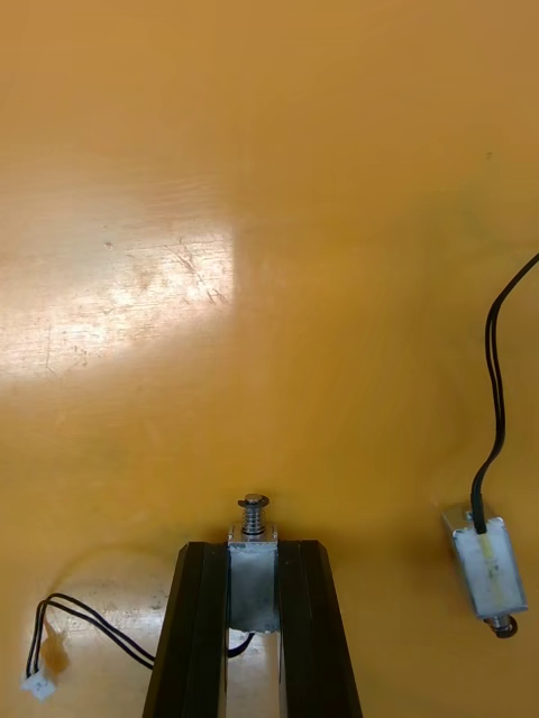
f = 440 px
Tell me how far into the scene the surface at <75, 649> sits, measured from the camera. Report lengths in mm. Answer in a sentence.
I'd estimate 111 mm.
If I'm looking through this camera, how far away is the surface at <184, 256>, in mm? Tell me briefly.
101 mm from the camera.
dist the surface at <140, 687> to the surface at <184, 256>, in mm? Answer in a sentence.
My estimate is 109 mm.
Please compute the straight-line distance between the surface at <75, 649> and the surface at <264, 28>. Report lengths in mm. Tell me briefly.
Close to 156 mm.
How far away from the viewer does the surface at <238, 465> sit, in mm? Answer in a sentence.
The depth is 104 mm.
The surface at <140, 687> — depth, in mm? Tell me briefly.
About 111 mm.
